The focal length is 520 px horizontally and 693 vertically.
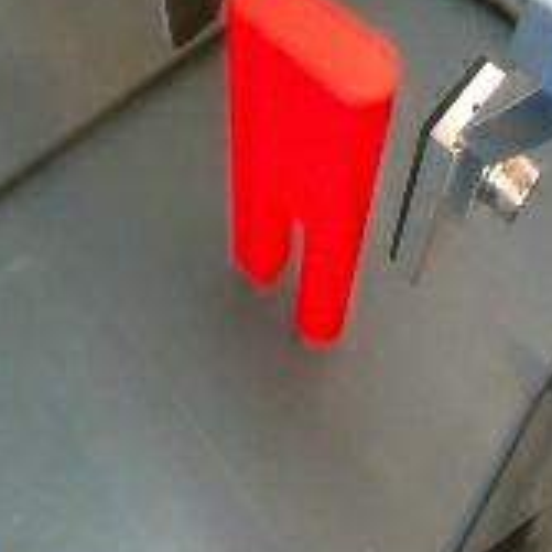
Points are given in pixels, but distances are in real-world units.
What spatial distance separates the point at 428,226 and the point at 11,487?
6.13 inches

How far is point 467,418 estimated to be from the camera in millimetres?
201

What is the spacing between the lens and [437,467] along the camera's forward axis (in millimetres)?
193

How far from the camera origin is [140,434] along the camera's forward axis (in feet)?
0.634

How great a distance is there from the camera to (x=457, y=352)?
21.3 centimetres

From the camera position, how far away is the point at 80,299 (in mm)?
214

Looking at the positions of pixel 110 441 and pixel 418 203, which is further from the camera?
pixel 110 441

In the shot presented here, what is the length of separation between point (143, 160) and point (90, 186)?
0.026 meters

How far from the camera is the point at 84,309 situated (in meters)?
0.213

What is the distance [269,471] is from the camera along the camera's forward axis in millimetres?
190

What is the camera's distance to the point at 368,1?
30.5cm

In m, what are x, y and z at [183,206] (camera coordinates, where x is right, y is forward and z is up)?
(-0.043, 0.236, 0.024)

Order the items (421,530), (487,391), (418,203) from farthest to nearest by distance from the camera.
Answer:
(487,391), (421,530), (418,203)

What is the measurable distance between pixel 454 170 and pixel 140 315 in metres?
0.141

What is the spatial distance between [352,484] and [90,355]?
106mm

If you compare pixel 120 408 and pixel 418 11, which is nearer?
pixel 120 408

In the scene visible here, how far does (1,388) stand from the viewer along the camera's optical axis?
19.8 centimetres

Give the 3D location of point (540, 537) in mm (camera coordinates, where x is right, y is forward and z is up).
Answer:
(56, 112, -41)

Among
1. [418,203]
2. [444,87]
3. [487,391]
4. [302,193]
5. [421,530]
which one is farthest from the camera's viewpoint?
[444,87]

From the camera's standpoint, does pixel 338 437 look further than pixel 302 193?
Yes

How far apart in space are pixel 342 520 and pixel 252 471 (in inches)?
1.32

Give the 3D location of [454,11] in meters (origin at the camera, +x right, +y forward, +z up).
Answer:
(0.109, 0.304, 0.121)
